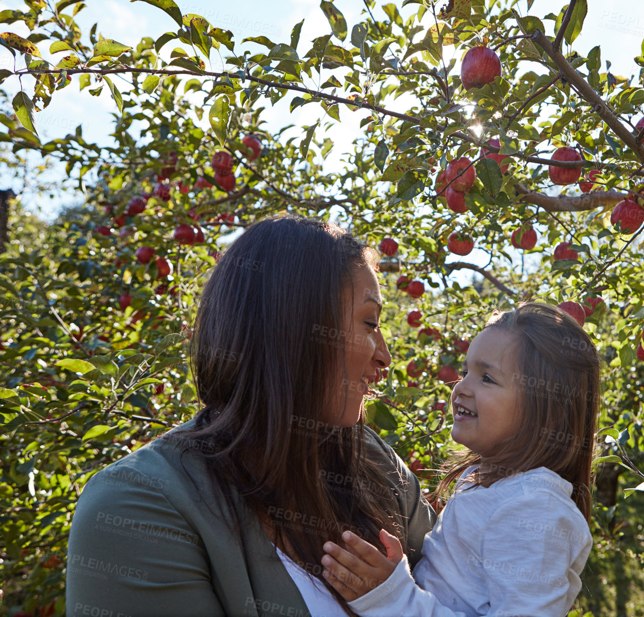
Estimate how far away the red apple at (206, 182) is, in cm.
321.5
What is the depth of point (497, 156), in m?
1.560
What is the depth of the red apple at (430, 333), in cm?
294.1
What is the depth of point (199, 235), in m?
2.885
